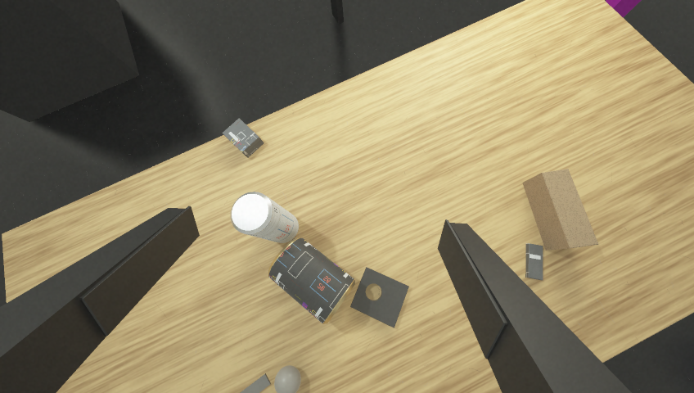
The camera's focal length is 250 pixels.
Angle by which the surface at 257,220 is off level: 0°
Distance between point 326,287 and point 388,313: 0.114 metres
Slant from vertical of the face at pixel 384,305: 90°
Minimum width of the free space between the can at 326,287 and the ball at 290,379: 0.077 metres
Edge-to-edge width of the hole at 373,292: 0.025 metres
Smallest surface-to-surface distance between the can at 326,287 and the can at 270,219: 0.015 metres
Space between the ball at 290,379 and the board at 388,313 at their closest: 0.112 metres
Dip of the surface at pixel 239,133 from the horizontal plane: 0°
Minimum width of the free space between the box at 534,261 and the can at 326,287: 0.262 metres
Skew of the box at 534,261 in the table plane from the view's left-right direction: 79°
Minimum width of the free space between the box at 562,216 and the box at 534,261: 0.006 metres
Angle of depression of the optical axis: 74°
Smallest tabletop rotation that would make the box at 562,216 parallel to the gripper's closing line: 79°
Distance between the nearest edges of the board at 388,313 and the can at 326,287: 0.009 metres
